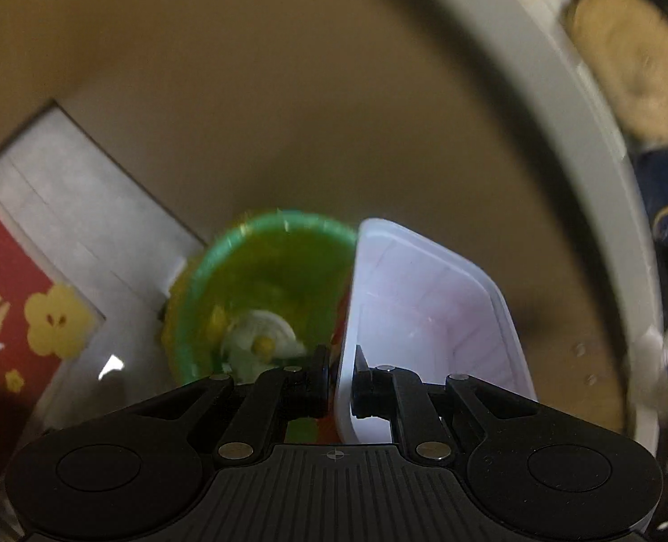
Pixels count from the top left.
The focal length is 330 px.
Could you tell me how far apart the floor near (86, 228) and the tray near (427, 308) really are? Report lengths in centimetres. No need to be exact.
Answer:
77 centimeters.
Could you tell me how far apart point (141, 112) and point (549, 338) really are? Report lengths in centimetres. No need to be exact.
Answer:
76 centimeters.
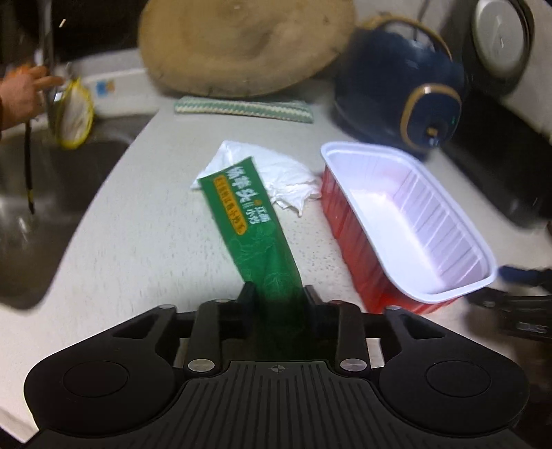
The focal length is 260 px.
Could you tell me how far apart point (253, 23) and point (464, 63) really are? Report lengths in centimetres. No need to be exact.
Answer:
42 centimeters.
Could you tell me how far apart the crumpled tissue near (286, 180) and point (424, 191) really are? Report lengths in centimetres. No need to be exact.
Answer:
15 centimeters.
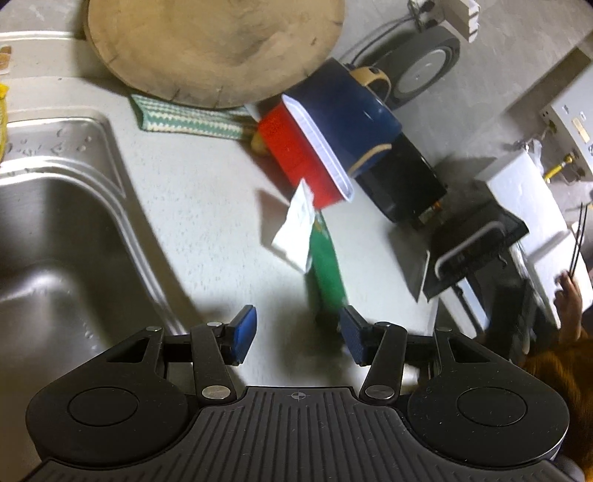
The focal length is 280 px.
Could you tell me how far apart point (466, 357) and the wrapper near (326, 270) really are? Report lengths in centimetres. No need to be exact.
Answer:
24 centimeters.
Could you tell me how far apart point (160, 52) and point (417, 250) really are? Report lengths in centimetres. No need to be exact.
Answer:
72 centimeters.
